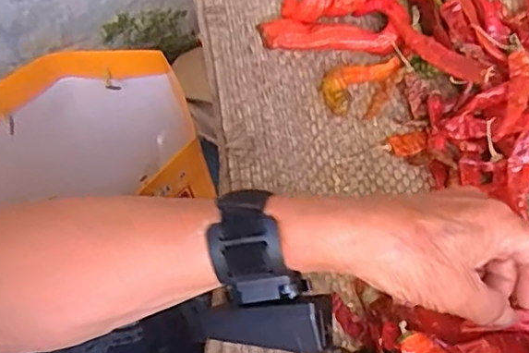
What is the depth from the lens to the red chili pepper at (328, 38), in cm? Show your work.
Edges: (259, 32), (397, 40)
Real size across the line of sight ≈ 11.8 cm
Size in the image = √((397 − 259)² + (40 − 32)²) = 138 px
Focal length ≈ 570 px
Distance = focal length × real size ÷ size in the image = 570 × 11.8 ÷ 138 = 48.7 cm
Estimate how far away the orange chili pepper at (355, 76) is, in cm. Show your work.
Edges: (329, 109), (398, 57)
Real size across the line of sight ≈ 7.3 cm
Size in the image = √((398 − 329)² + (109 − 57)²) = 86 px
Distance = focal length × real size ÷ size in the image = 570 × 7.3 ÷ 86 = 48.4 cm
